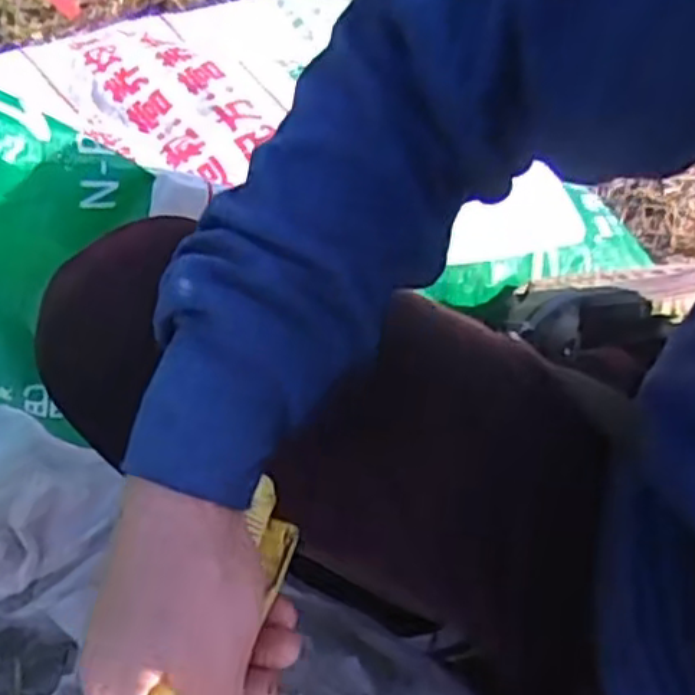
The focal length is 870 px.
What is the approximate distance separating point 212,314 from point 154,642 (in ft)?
0.368

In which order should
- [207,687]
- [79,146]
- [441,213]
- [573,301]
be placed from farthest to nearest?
1. [573,301]
2. [79,146]
3. [441,213]
4. [207,687]

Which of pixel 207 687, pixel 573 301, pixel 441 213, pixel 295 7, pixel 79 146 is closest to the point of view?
pixel 207 687

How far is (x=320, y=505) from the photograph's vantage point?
0.424 m

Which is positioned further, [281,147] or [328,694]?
[328,694]

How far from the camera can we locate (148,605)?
11.20 inches

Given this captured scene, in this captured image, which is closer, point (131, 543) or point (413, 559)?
point (131, 543)

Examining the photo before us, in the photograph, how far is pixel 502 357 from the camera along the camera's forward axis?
0.467 metres

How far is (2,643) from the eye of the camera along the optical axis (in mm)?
677

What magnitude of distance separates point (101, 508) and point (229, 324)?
0.987ft

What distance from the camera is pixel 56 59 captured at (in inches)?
23.65

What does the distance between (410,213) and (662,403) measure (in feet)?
0.379

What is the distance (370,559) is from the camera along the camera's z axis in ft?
1.454

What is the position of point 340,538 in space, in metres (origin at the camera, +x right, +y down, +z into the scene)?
(-0.004, 0.096, 0.436)

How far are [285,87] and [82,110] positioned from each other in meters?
0.141

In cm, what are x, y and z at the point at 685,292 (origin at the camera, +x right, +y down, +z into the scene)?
(20.0, -3.3, 54.1)

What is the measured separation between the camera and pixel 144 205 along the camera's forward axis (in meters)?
0.450

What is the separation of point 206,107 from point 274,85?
50 mm

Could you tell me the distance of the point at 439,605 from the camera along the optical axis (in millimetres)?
472

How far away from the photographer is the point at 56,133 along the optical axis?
1.381 feet

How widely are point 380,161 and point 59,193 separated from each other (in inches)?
7.44

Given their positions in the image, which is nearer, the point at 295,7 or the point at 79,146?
the point at 79,146

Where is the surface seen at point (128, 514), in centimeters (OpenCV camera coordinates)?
(-7.9, 6.0, 30.6)
